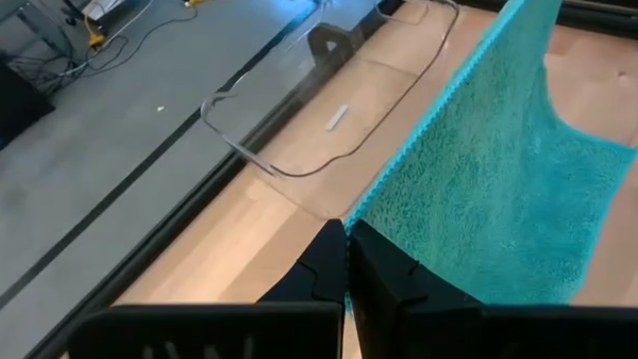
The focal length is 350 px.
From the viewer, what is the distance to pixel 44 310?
1.449m

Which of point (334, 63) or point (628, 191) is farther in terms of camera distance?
point (334, 63)

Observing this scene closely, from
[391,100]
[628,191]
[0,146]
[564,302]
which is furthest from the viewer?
[0,146]

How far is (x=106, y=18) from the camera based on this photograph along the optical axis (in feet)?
8.629

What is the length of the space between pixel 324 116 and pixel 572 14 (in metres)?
0.330

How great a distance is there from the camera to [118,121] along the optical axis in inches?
80.12

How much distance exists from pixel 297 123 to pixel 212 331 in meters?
0.436

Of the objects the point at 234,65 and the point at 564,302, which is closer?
the point at 564,302

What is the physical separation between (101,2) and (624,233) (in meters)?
3.324

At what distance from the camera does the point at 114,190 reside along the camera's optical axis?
1.735 m

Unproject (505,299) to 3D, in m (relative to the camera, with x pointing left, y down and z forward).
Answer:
(-0.152, 0.098, 0.280)

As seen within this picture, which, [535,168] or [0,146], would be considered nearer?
[535,168]

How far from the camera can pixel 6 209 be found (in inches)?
73.50

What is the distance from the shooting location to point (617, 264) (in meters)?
0.284

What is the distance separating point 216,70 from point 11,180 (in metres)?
1.373

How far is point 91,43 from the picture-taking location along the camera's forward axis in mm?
2557

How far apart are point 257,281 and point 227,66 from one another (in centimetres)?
194.2

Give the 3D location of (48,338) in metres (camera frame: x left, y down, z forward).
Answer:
(0.287, 0.168, 0.357)

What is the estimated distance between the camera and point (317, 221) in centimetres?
37.5

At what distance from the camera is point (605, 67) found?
388mm

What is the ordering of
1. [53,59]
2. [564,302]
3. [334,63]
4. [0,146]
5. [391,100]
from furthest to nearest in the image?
1. [53,59]
2. [0,146]
3. [334,63]
4. [391,100]
5. [564,302]

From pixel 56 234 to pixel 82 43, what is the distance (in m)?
1.718

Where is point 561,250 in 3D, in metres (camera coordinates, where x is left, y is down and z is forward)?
(-0.207, 0.061, 0.293)
